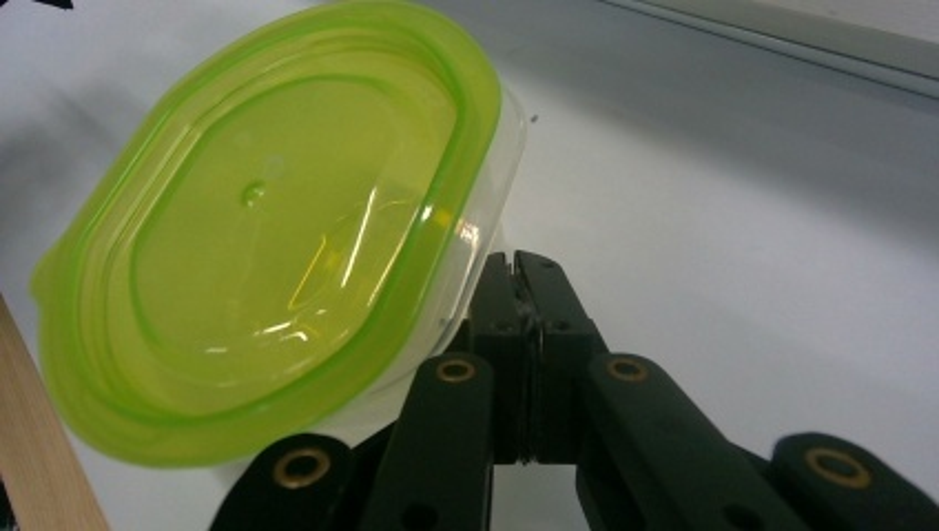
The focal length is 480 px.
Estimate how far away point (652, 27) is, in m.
0.167
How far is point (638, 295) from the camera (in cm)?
13.1
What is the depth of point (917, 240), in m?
0.118
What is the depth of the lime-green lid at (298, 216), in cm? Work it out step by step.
Actual span ≈ 18.2 cm
Endpoints: (49, 385), (499, 81)
Span in the image = √((499 - 49)² + (385 - 81)²) = 543 px
Distance = focal length × actual span / span in the image = 480 × 18.2 / 543 = 16.1 cm
